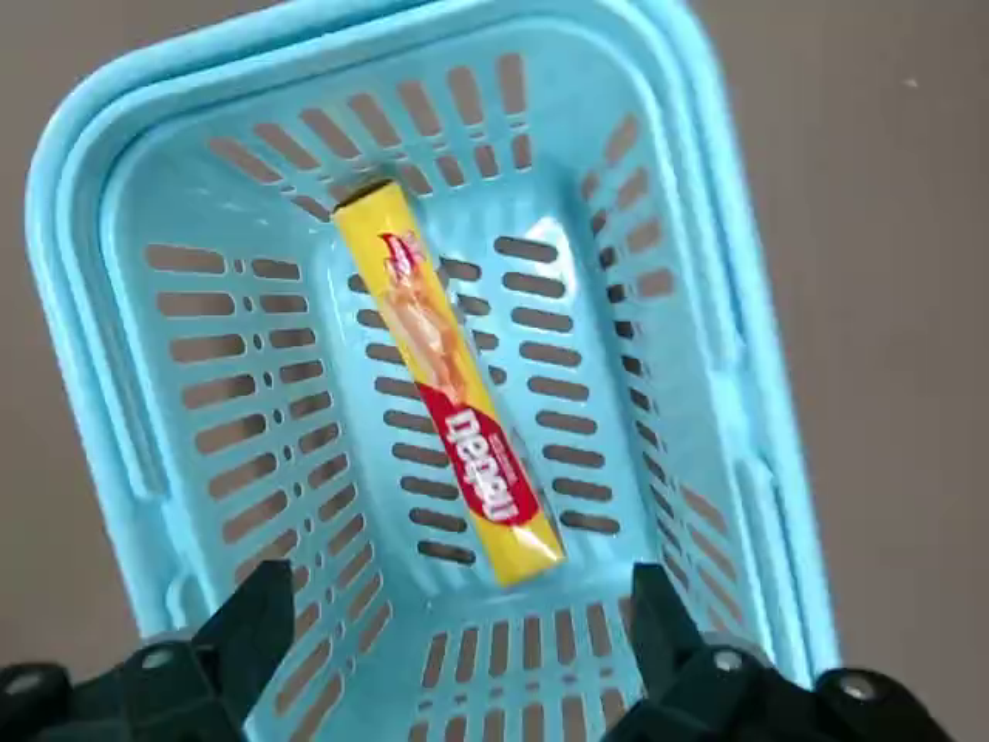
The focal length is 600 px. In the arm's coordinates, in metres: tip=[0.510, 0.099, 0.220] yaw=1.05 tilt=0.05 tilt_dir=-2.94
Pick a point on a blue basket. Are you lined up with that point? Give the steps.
Blue basket: at (750, 388)
Spot straight below the gripper: (493, 463)
Offset right in the picture ≈ 0.089 m
Offset up in the picture ≈ 0.043 m
Picture right, in the arm's axes = (cos(yaw), sin(yaw)) = (cos(1.05), sin(1.05)) = (0.498, 0.867)
Picture up, in the arm's axes = (-sin(yaw), cos(yaw)) = (-0.867, 0.498)
Move = offset right · picture right + offset up · picture up = 0.089 · (0.498, 0.867) + 0.043 · (-0.867, 0.498) = (0.007, 0.099) m
New position = tip + move = (0.510, 0.099) + (0.007, 0.099) = (0.517, 0.198) m
Length of the move = √(0.007² + 0.099²) = 0.099 m
Lined up (within 0.02 m)? 0.099 ≥ 0.02, so no
